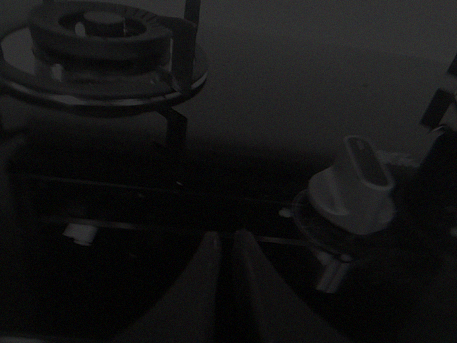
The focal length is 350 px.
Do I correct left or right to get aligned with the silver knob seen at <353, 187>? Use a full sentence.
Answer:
To line up with the silver knob seen at <353, 187>, the gripper must shift right.
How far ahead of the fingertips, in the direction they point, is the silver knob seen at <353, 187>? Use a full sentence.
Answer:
Along the tool axis, the silver knob seen at <353, 187> sits beyond the tool tip by 2.0 inches.
